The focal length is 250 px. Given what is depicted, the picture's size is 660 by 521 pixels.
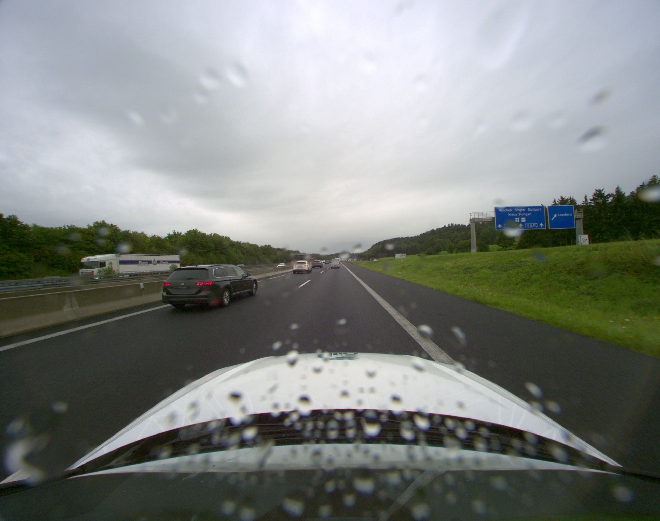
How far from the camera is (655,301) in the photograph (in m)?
6.52

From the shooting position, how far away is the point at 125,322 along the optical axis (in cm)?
642

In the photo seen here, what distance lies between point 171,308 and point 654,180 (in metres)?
93.3

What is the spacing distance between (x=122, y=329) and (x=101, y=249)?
6698 cm

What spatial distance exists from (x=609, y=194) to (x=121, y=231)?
123 m

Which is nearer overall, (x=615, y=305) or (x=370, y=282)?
(x=615, y=305)

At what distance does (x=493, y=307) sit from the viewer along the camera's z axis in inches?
307

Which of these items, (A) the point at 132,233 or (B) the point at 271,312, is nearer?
(B) the point at 271,312

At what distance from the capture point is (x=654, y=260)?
25.4ft

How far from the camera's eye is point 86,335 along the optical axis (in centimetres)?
525

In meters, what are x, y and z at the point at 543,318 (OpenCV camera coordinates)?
(5.13, 1.43, 6.05)

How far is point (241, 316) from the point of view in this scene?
6896 millimetres

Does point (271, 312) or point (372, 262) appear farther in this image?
point (372, 262)

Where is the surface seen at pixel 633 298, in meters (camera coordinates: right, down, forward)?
(8.36, 1.08, 6.90)

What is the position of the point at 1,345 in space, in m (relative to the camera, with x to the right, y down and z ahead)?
(-6.39, 1.63, 4.74)

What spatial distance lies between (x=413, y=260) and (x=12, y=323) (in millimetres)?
39465

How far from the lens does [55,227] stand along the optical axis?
5524 cm

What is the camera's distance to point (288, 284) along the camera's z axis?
16008 mm

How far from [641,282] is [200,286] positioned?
1328 cm

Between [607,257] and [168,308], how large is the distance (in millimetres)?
14962

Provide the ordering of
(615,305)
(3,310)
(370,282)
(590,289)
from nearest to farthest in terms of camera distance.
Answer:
(3,310) < (615,305) < (590,289) < (370,282)

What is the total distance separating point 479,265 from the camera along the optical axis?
17.6 meters

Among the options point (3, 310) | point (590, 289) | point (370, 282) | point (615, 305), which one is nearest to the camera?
point (3, 310)
